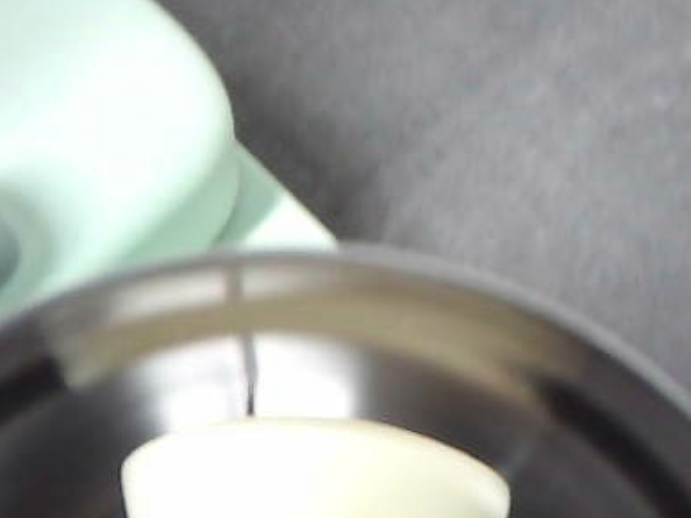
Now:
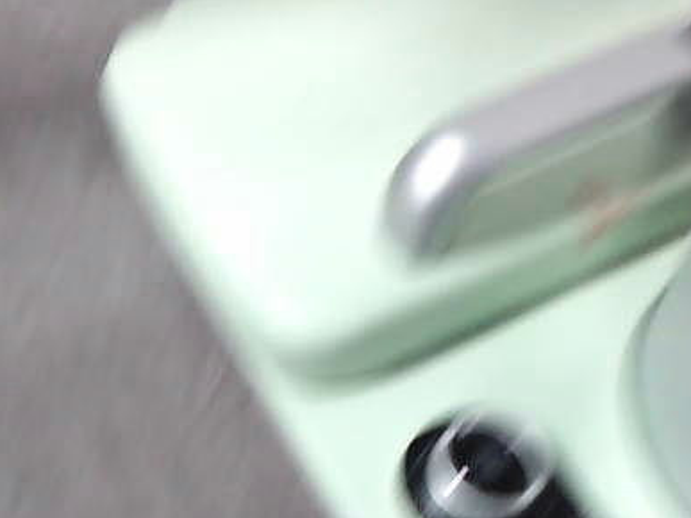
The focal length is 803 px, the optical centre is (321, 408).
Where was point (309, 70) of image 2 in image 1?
out of view
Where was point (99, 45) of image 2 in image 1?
out of view
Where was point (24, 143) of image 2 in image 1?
out of view
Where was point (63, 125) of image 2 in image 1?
out of view
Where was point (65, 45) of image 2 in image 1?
out of view
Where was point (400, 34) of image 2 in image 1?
out of view
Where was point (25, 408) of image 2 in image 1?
out of view
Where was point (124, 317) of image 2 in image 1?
out of view
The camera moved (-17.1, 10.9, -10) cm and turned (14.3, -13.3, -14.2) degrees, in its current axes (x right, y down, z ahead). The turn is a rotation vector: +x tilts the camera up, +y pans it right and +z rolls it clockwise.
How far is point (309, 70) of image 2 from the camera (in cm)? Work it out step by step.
Same point in image 1: out of view, so can't triangulate
Depth ≈ 28.7 cm
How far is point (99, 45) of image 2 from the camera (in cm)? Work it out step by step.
Same point in image 1: out of view, so can't triangulate
Depth ≈ 42.1 cm
